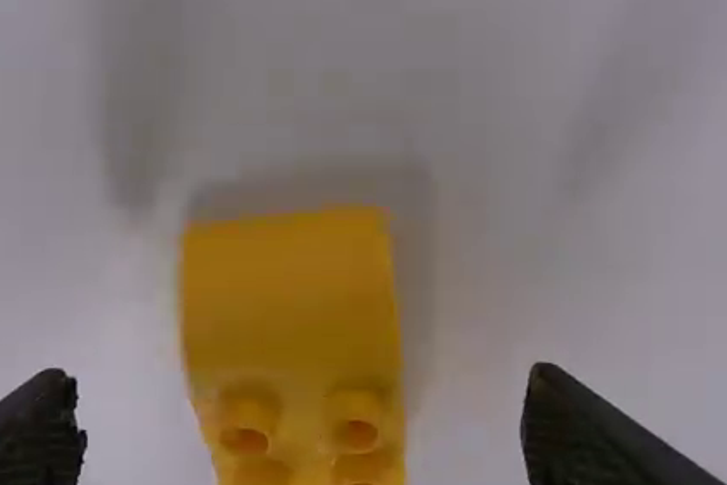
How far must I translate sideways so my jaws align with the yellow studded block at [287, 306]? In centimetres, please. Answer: left 0.2
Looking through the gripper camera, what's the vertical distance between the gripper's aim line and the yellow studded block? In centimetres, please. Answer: up 1.4
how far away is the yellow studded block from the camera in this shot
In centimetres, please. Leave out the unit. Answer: 9.3
